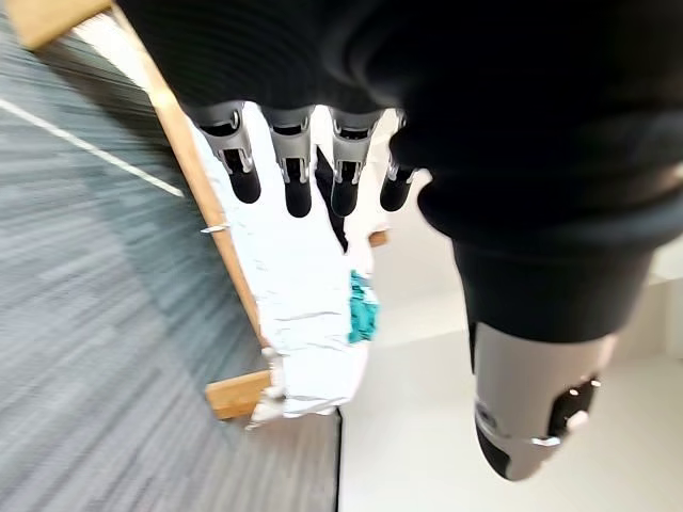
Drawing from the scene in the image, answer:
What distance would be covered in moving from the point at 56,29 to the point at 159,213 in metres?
0.510

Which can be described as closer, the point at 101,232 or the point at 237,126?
the point at 237,126

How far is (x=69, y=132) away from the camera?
851 millimetres

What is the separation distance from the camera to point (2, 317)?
0.610m

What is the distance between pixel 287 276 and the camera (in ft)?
3.117

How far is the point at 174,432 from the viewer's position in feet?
3.145

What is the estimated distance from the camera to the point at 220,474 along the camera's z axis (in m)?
1.113

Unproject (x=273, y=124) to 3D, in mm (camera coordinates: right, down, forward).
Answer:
(-25, -50, 111)

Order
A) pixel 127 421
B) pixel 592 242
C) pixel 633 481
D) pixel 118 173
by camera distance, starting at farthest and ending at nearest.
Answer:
pixel 633 481 → pixel 118 173 → pixel 127 421 → pixel 592 242

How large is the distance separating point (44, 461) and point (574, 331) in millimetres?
895

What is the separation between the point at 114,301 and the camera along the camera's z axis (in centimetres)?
86.0

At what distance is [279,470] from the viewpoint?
1.508 metres

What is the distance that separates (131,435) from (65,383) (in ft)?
0.714

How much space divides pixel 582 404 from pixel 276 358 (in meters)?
1.065

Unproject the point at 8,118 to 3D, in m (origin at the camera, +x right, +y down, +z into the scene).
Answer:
(-0.727, -0.334, 0.702)

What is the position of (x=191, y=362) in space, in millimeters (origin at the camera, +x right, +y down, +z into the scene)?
(-514, 284, 1094)

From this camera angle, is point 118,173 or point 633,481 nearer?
point 118,173

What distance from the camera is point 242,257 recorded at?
3.063 ft

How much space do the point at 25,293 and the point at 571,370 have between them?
2.972 feet

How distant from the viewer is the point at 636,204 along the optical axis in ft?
0.184

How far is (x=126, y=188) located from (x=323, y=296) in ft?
2.192

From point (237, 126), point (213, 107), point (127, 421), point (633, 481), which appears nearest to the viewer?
point (213, 107)

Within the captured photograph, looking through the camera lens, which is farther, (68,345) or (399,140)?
(68,345)
